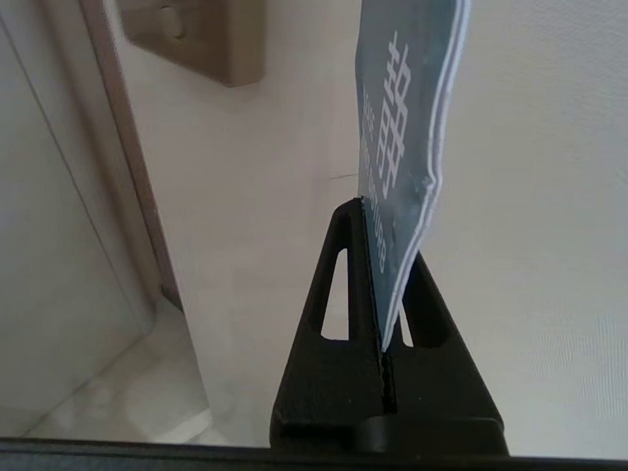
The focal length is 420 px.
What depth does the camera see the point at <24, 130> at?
About 23.6 inches.
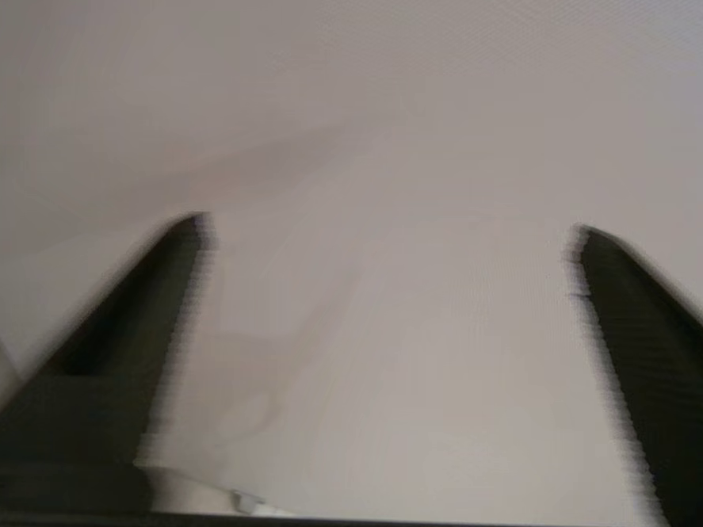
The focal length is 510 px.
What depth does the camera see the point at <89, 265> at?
About 15.8 inches.
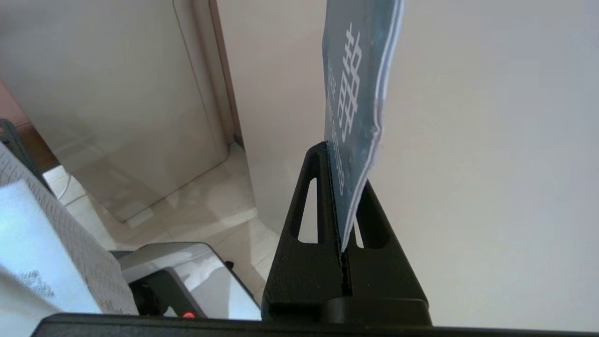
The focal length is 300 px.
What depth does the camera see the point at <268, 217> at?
About 36.6 inches.
